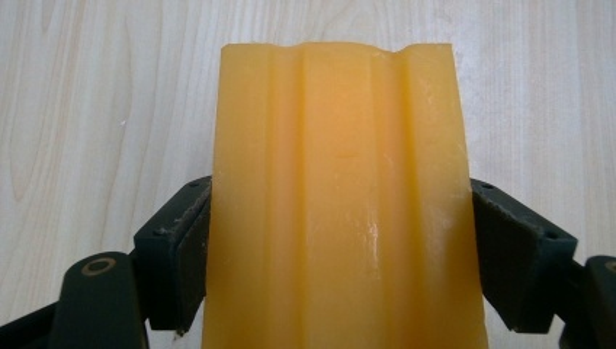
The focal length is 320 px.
distance from camera to the block at <342, 202> in cm?
Around 7.6 centimetres.
Of the table at <95, 109> and pixel <241, 256>, which has the smaller depth?
Pixel <241, 256>.
Tell me how far into the scene pixel <392, 159> sits, measured from the camera. (in cm)
Around 7.9 centimetres.
From where this photo was taken, how far away is pixel <414, 74> in cm?
Around 8.2 centimetres.
What distance separates pixel <610, 189> from the camera in cm?
Around 17.4 centimetres.
Depth to pixel <23, 261>, please. (in cm)
Around 17.0 centimetres.
